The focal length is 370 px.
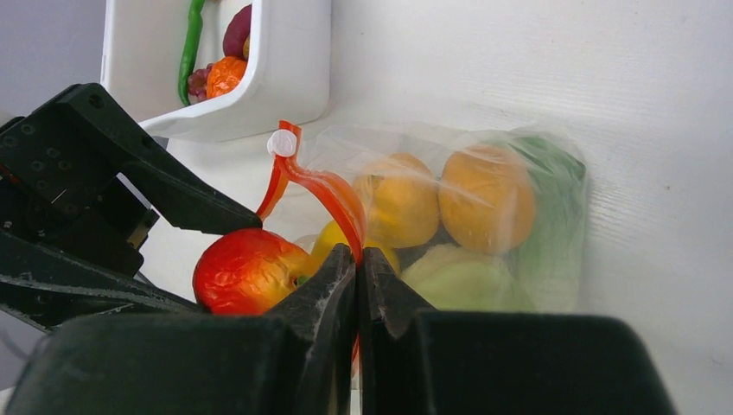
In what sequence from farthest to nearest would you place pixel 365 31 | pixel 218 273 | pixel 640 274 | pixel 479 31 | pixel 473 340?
1. pixel 365 31
2. pixel 479 31
3. pixel 640 274
4. pixel 218 273
5. pixel 473 340

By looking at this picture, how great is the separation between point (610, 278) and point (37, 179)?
386 mm

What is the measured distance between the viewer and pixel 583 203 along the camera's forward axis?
31.1cm

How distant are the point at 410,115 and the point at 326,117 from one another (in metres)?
0.117

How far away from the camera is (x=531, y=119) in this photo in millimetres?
340

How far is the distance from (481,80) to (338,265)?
313mm

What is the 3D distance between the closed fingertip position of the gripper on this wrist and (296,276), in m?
0.055

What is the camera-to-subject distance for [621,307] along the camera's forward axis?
0.956ft

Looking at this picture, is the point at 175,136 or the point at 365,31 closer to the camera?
the point at 365,31

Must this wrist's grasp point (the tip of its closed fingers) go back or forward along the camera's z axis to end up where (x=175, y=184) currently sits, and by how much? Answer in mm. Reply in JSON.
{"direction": "forward", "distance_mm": 60}

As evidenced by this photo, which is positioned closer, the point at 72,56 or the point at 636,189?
the point at 636,189

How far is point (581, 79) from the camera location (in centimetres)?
32.0

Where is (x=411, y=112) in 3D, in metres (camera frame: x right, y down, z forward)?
(0.052, -0.102, 0.407)

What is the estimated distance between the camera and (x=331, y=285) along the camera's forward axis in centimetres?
10.0

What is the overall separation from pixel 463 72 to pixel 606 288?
0.779 ft

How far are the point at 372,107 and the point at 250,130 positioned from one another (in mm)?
177

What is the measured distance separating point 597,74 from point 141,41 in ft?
1.888

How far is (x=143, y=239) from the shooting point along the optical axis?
0.251 metres

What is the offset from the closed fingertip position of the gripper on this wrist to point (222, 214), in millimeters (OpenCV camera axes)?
(-80, -13, 68)

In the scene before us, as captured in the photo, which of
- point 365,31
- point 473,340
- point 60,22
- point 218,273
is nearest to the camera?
point 473,340

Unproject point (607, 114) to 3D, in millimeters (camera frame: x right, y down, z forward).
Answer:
(203, -76, 308)

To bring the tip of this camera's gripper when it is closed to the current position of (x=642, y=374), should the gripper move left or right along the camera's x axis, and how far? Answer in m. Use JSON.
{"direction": "right", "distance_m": 0.025}

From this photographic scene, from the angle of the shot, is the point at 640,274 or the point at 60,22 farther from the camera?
the point at 60,22

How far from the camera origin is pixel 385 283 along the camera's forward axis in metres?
0.102

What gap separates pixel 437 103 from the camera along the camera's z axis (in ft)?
1.284

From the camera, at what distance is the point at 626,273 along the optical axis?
292mm

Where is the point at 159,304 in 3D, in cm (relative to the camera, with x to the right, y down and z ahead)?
(-9.8, 4.7, 17.7)
